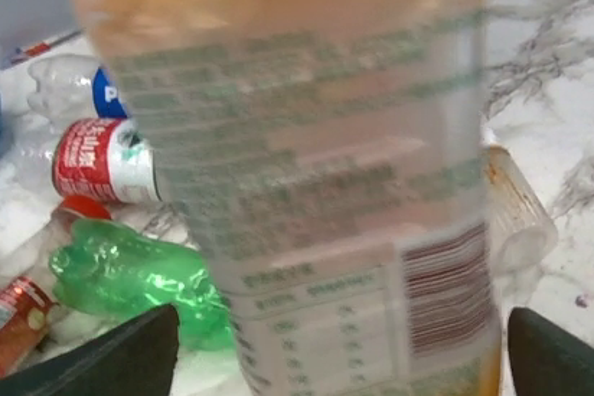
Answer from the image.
The green bottle at (114, 274) sideways from the fingers: how far (inches)? That's 5.8in left.
How far away from the fingertips is the orange juice bottle at (287, 41) (inches)? Something like 3.2in.
In the approach direction, what's the distance between the fingertips and the green bottle at (114, 274) (inches)? About 5.0in along the axis.
